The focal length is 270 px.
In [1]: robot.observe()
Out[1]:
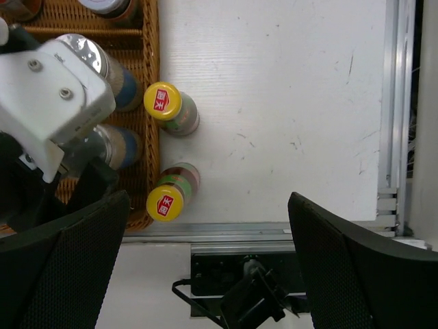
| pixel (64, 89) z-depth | 5.4 inches |
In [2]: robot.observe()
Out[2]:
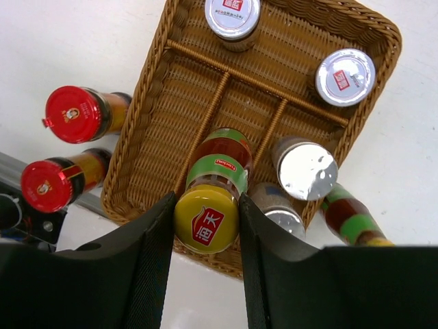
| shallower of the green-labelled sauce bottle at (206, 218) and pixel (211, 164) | the green-labelled sauce bottle at (206, 218) |
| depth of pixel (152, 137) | 16.9 inches |
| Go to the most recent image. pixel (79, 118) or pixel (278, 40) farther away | pixel (278, 40) |
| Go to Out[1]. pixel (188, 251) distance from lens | 17.2 inches |
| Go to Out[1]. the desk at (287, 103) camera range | 16.8 inches |
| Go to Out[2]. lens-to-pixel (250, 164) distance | 8.5 inches |
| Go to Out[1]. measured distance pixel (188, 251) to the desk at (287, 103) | 11.3 inches |
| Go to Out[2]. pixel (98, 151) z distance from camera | 16.8 inches |
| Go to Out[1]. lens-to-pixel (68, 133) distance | 6.1 inches |
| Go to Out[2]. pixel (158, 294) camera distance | 4.1 inches |
